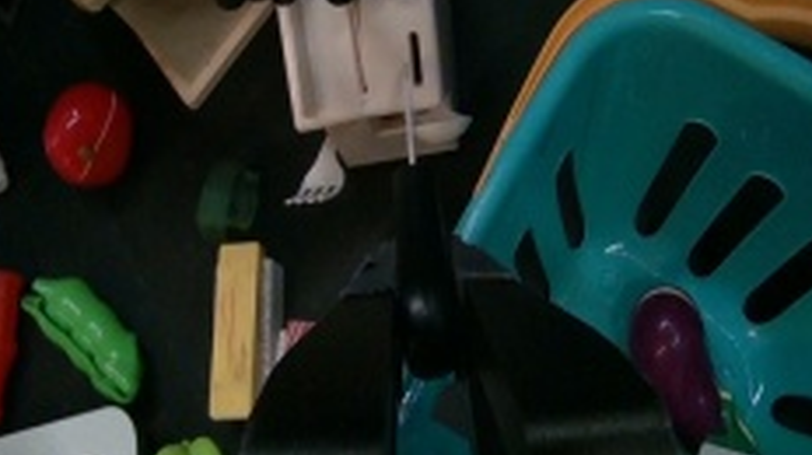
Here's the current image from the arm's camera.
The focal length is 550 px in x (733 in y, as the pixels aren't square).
- Suppose the planner flips the frame vertically. Which side, right or left, holds the green pod?
= left
- When the red tomato at (x=89, y=134) is dragged toward the photo's centre, which side of it trails, right or left?
= left
